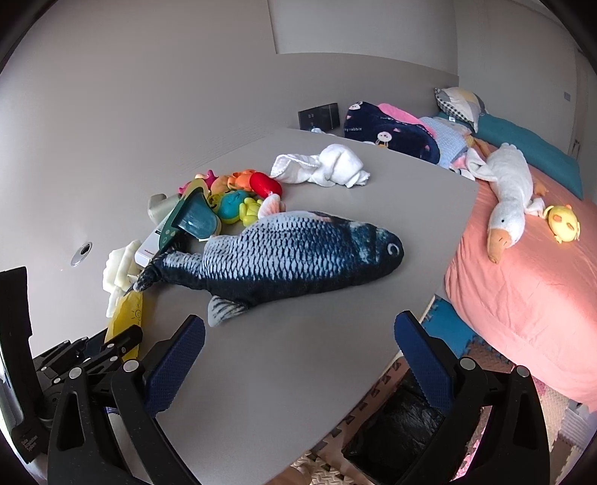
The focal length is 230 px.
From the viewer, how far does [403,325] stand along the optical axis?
0.097 metres

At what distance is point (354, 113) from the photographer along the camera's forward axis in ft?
2.033

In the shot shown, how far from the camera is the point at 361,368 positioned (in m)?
0.147

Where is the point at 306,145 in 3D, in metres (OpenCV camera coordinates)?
(0.017, -0.206, 0.461)

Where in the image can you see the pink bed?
(524, 298)

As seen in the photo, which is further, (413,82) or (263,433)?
(413,82)

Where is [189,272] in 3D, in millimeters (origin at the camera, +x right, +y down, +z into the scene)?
(-104, 28, 203)

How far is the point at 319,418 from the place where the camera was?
4.84 inches

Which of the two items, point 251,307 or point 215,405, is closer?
point 215,405

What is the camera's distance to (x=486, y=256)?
0.568 m

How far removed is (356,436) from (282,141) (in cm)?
79.1

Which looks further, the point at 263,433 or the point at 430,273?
the point at 430,273

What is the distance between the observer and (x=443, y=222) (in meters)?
0.245

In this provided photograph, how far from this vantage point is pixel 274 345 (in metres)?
0.169

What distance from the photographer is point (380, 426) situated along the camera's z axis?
46.3cm

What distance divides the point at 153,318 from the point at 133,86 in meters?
0.413

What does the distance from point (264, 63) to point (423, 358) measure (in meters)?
0.616

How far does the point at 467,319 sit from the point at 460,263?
0.283 meters
